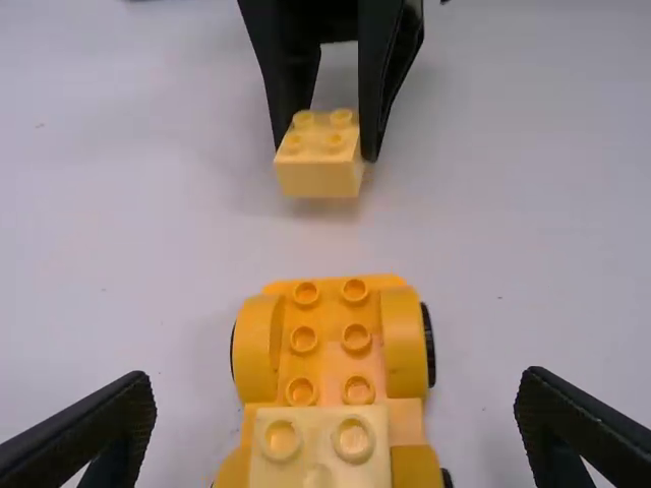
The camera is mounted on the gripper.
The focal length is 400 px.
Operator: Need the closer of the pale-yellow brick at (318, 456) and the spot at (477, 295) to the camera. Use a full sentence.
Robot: The pale-yellow brick at (318, 456) and the spot at (477, 295) differ in depth, and the closer of them is the pale-yellow brick at (318, 456).
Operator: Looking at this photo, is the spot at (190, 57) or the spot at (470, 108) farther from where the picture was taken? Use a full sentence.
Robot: Of the spot at (190, 57) and the spot at (470, 108), the more remote from the camera is the spot at (190, 57).
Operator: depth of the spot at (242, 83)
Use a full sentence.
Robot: The spot at (242, 83) sits 0.262 metres from the camera.
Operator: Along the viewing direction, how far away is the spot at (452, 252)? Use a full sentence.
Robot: Measured from the camera, the spot at (452, 252) is 0.165 metres away.
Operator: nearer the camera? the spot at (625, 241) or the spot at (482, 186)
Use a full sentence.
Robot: Between the spot at (625, 241) and the spot at (482, 186), the one that comes first in depth is the spot at (625, 241).
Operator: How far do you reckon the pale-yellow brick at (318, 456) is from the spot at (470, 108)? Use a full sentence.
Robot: Going straight from the pale-yellow brick at (318, 456) to the spot at (470, 108) covers 0.195 metres.
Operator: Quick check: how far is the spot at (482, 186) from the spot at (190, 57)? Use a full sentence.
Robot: Going straight from the spot at (482, 186) to the spot at (190, 57) covers 0.236 metres.
